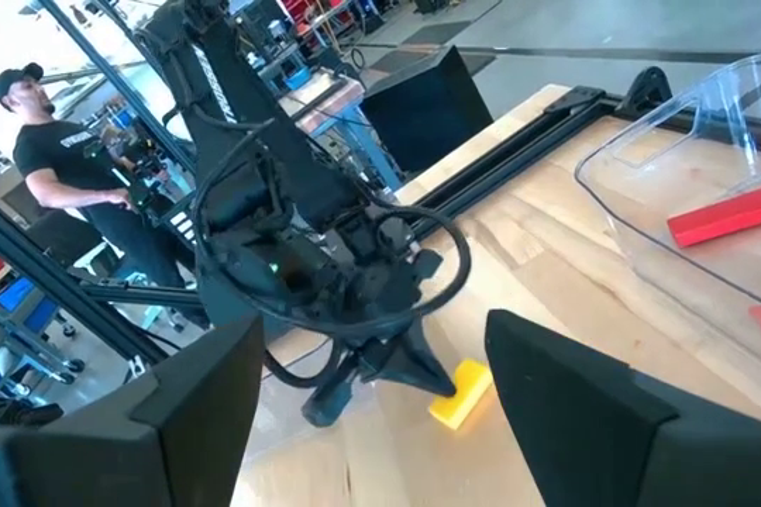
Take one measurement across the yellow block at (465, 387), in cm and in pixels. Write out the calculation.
Physical size ≈ 6.4 cm
Opposite edges: (441, 421), (482, 364)
Size in pixels = √((482 - 441)² + (421 - 364)²) = 70 px
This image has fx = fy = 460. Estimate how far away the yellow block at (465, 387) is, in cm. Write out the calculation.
Distance = focal length × physical size / size in pixels = 460 × 6.4 / 70 = 42.1 cm
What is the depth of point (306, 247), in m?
0.366
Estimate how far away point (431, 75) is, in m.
2.366
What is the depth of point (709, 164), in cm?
44.2
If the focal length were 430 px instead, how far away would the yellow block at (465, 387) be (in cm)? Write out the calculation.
Distance = focal length × physical size / size in pixels = 430 × 6.4 / 70 = 39.3 cm
